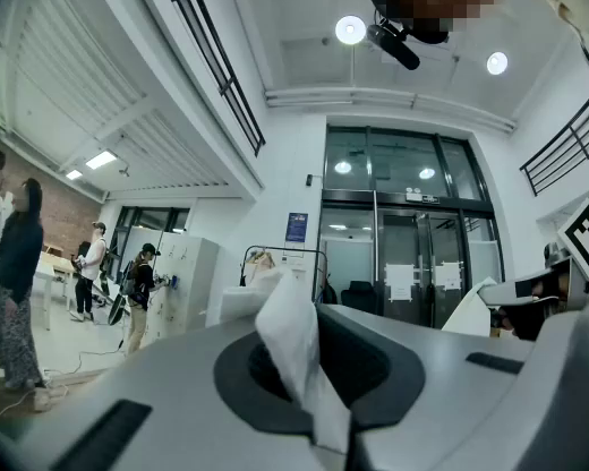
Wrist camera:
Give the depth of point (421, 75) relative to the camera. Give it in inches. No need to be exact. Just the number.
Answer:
83
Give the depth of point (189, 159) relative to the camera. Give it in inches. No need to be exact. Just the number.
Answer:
90
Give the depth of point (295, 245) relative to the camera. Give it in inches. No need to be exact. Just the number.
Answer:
98
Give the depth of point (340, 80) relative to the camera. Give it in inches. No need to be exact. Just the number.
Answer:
111
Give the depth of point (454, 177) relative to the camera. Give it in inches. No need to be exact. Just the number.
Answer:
99
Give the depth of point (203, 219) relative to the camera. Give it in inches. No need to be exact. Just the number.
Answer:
118
